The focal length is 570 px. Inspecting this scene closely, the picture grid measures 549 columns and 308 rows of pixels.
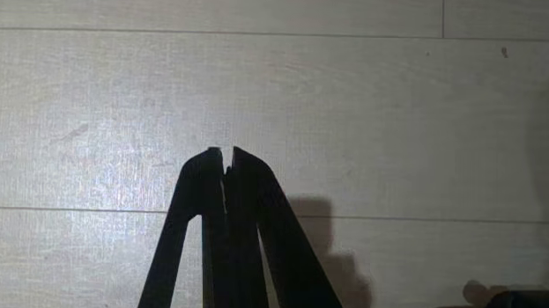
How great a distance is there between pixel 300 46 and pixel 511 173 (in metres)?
0.264

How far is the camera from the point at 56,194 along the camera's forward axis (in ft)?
1.918

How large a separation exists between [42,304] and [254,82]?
331 millimetres

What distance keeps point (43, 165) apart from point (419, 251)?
16.27 inches

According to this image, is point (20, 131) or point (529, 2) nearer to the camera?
point (20, 131)

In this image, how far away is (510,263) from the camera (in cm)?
65.5

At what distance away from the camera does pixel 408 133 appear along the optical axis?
2.130 ft

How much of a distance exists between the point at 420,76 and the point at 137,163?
1.042 ft

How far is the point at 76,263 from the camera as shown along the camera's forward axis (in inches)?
22.91

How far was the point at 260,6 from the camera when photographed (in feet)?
2.082

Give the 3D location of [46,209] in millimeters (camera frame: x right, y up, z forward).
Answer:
(-245, -58, 582)

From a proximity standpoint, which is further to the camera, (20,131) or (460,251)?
(460,251)

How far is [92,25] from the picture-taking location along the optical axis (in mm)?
605

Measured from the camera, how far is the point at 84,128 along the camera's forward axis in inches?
23.43

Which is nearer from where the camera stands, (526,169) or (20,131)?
(20,131)

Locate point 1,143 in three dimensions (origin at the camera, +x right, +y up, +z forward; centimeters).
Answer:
(-29.4, 1.4, 58.0)

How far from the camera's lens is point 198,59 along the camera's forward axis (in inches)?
24.41

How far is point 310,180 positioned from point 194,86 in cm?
16.1

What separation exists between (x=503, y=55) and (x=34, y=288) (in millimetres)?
563

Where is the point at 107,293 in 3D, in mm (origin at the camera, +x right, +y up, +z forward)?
(-179, -149, 584)

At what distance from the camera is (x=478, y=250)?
651 millimetres
